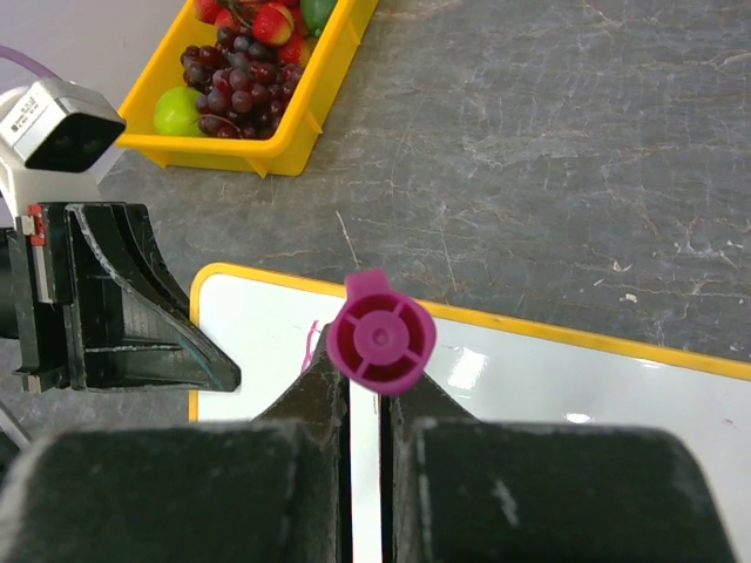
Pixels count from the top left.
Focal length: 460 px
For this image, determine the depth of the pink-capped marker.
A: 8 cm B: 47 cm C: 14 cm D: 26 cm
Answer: A
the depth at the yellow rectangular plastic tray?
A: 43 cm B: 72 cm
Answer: A
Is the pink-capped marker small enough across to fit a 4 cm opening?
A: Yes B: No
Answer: A
